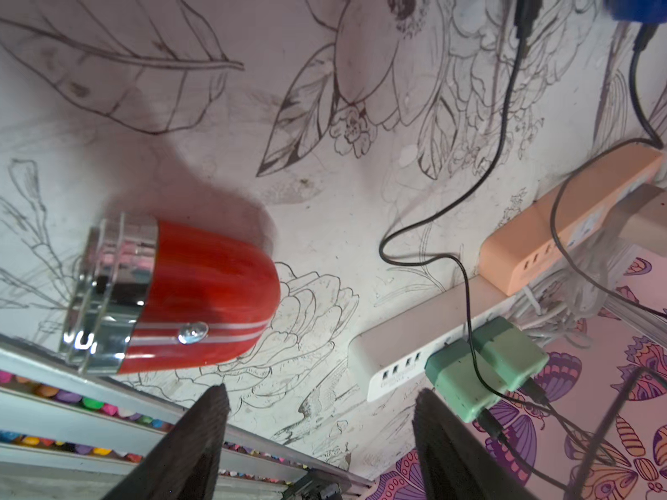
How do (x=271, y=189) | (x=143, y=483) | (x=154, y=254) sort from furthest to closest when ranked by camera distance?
(x=271, y=189)
(x=154, y=254)
(x=143, y=483)

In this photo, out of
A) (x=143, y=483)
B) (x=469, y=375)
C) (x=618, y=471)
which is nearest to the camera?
(x=143, y=483)

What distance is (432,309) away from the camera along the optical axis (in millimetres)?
247

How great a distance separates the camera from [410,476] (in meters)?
0.647

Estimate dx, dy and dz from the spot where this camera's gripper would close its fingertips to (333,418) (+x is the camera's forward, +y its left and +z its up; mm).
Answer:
(203, -3, -118)

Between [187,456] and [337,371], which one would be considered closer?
[187,456]

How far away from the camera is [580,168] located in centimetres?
24.9

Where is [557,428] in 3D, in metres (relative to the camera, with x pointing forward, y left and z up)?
(0.644, -0.492, -0.367)

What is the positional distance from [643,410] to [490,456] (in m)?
0.864

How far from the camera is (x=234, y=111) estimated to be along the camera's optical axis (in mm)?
96

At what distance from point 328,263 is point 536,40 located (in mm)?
153

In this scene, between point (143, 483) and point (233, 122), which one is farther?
point (233, 122)

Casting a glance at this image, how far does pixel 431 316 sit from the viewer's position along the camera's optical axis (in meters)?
0.242

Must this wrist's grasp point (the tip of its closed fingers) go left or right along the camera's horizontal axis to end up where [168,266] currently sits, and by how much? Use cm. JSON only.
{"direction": "left", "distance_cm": 4.9}

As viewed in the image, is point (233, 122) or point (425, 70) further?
point (425, 70)

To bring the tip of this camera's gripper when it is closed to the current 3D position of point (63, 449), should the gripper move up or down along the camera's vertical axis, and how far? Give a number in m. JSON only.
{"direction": "down", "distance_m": 0.050}

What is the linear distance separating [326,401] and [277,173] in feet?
0.726

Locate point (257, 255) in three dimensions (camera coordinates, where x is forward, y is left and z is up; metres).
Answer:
(0.116, 0.032, -0.002)

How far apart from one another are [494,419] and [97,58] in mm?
304

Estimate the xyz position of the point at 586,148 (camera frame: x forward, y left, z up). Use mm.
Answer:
(237, -207, 78)

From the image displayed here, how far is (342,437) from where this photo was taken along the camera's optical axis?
13.60 inches

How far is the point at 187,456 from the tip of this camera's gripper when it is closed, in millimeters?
42

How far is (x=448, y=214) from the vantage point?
7.60 inches

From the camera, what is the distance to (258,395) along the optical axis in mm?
203

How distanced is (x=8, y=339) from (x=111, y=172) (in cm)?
7.4

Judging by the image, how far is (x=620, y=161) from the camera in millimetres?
240

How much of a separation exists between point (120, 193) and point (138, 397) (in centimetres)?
11.1
